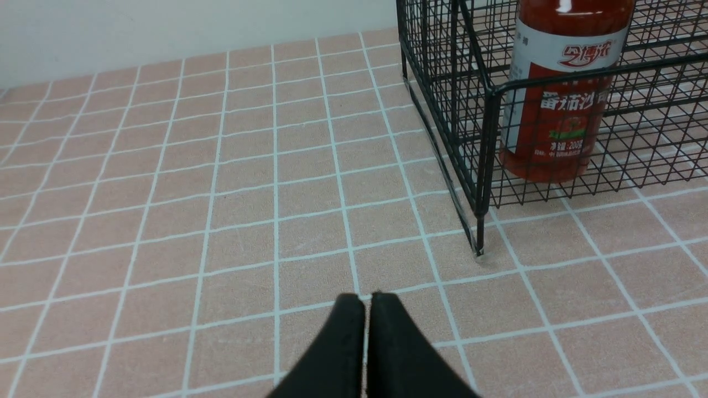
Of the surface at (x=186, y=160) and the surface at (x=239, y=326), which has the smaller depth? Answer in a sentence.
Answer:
The surface at (x=239, y=326) is nearer the lens.
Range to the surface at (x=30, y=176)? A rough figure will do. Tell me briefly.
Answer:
417 mm.
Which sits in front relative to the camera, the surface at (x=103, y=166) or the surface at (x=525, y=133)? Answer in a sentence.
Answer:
The surface at (x=525, y=133) is nearer.
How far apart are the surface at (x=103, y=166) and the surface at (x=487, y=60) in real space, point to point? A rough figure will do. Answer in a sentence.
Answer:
I get 353 mm.
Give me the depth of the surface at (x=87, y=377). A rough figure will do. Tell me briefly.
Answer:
272 mm or so.
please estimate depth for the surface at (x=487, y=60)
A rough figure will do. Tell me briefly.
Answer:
Estimated at 470 mm.
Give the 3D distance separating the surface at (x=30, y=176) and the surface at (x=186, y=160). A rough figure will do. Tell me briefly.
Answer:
About 130 mm.
